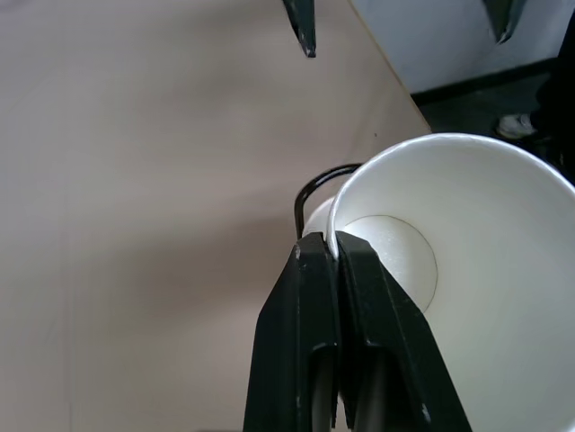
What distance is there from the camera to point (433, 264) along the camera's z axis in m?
0.152

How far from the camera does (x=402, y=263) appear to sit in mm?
151

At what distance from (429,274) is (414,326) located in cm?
9.8

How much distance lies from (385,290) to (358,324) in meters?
0.010

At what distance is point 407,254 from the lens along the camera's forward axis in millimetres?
151

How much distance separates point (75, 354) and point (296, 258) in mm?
306

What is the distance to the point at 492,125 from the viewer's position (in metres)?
1.125

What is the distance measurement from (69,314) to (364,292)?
328mm

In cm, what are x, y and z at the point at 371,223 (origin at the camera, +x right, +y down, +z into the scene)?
(3.5, 0.3, 14.9)

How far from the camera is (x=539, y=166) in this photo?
0.269ft

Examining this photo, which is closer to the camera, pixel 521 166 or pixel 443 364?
pixel 443 364

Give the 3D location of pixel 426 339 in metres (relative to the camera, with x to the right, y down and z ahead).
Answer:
(0.024, 0.021, 0.061)

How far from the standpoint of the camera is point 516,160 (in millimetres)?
84

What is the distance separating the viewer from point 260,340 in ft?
0.205

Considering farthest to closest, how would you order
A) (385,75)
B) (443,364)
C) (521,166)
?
(385,75)
(521,166)
(443,364)

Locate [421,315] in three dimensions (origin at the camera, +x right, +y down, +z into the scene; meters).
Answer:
(0.024, 0.018, 0.064)

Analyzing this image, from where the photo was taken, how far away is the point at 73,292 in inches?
12.53

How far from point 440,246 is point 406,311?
0.091 m

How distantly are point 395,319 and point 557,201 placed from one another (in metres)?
0.055

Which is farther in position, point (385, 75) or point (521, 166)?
point (385, 75)

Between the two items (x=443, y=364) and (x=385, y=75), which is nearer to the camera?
(x=443, y=364)

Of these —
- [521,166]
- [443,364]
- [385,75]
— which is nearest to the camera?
[443,364]

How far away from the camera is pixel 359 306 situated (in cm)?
6.4
